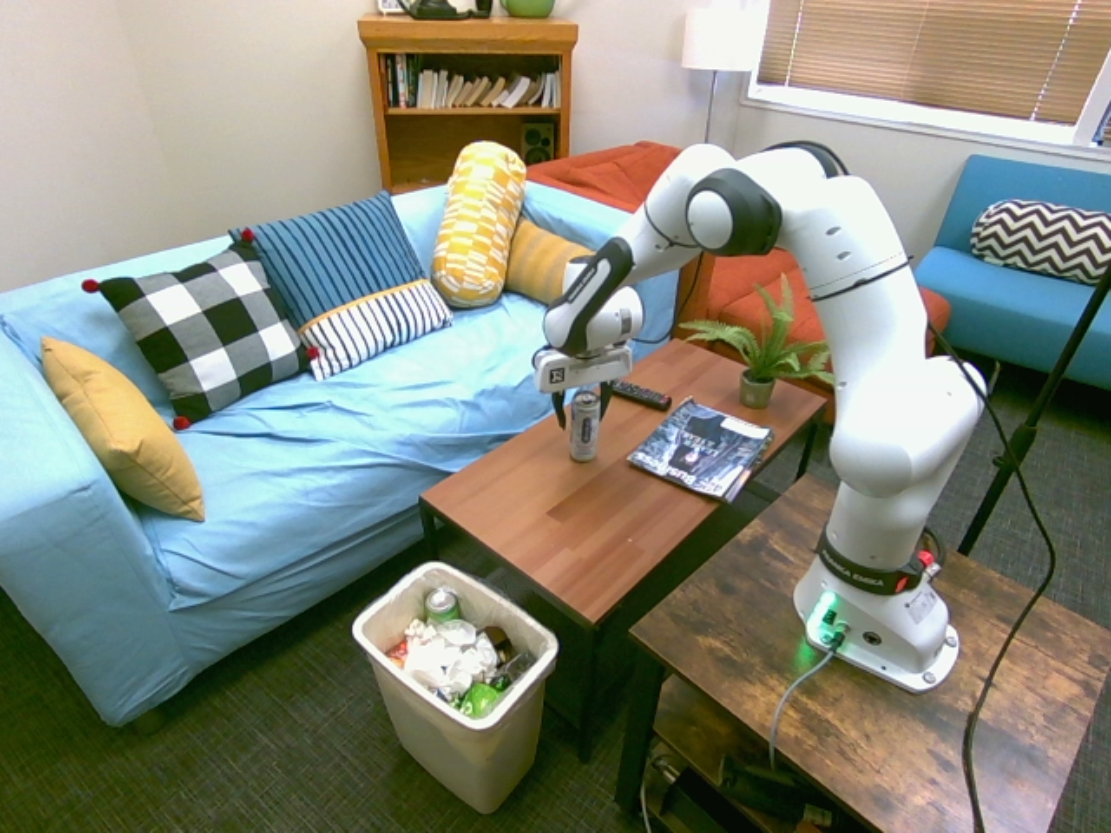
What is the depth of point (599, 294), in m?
1.036
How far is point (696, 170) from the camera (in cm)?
88.1
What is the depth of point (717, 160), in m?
0.878
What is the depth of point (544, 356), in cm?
128.3
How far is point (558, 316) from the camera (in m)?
1.118
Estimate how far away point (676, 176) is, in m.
0.908
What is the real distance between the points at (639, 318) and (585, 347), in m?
0.114
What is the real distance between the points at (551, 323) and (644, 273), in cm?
19.9
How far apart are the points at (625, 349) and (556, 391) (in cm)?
15.6
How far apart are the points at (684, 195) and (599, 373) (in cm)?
48.9
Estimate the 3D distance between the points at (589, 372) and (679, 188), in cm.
48.3
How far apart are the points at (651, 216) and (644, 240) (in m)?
0.034
